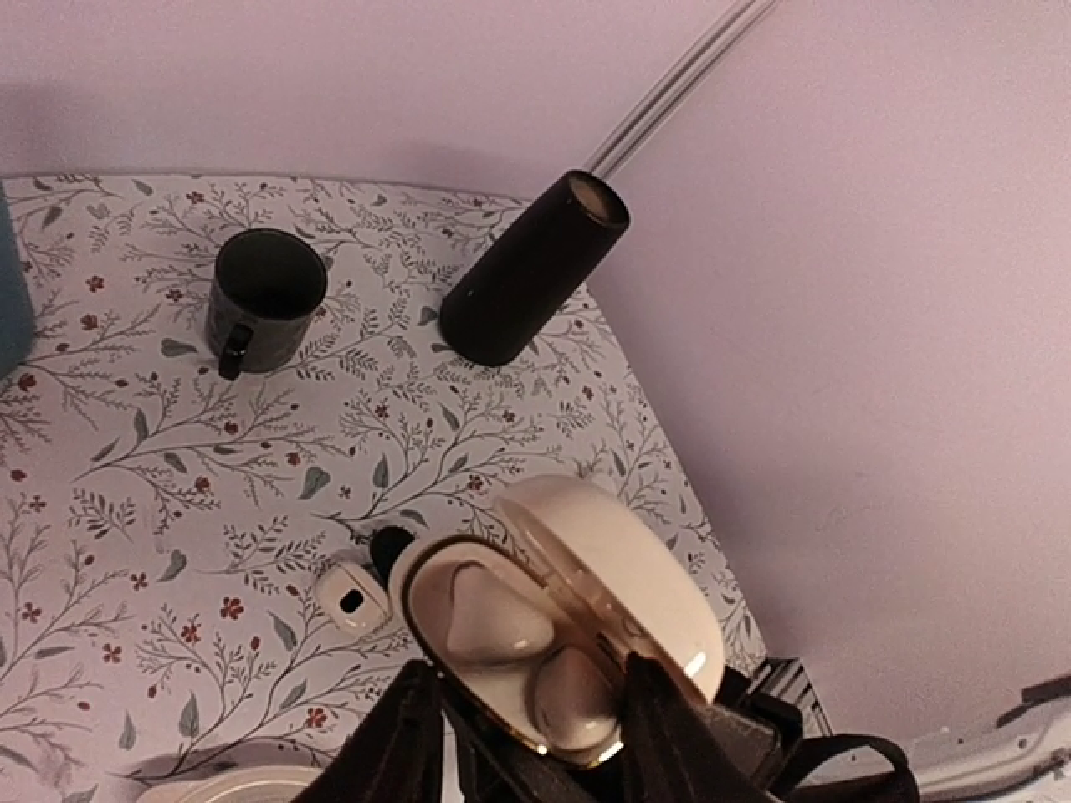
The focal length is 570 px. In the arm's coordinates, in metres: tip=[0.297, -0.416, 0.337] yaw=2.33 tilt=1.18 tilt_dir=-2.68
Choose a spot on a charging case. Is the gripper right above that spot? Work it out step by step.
Charging case: at (586, 561)
Where the gripper would land: (533, 683)
Offset right in the picture: about -0.008 m (measured parallel to the ground, though from here the point appears right of the landing spot)
Offset up in the picture: about 0.015 m
Picture right, in the arm's axes = (cos(yaw), sin(yaw)) = (cos(2.33), sin(2.33)) = (-0.688, 0.725)
Picture up, in the arm's axes = (-sin(yaw), cos(yaw)) = (-0.725, -0.688)
Move = offset right * picture right + offset up * picture up = -0.008 * (-0.688, 0.725) + 0.015 * (-0.725, -0.688) = (-0.005, -0.016) m
Goal = tip + move = (0.297, -0.416) + (-0.005, -0.016) = (0.292, -0.432) m
Distance to move = sqrt((-0.005)^2 + (-0.016)^2) = 0.017 m
Lined up (within 0.02 m)? 0.017 < 0.02, so yes
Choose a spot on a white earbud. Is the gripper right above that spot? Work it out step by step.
White earbud: at (496, 628)
Where the gripper would land: (533, 683)
Offset right in the picture: about -0.014 m
Offset up in the picture: about 0.007 m
Picture right, in the arm's axes = (cos(yaw), sin(yaw)) = (cos(2.33), sin(2.33)) = (-0.688, 0.725)
Picture up, in the arm's axes = (-sin(yaw), cos(yaw)) = (-0.725, -0.688)
Move = offset right * picture right + offset up * picture up = -0.014 * (-0.688, 0.725) + 0.007 * (-0.725, -0.688) = (0.005, -0.015) m
Goal = tip + move = (0.297, -0.416) + (0.005, -0.015) = (0.302, -0.431) m
Distance to move = sqrt(0.005^2 + (-0.015)^2) = 0.016 m
Lined up (within 0.02 m)? 0.016 < 0.02, so yes
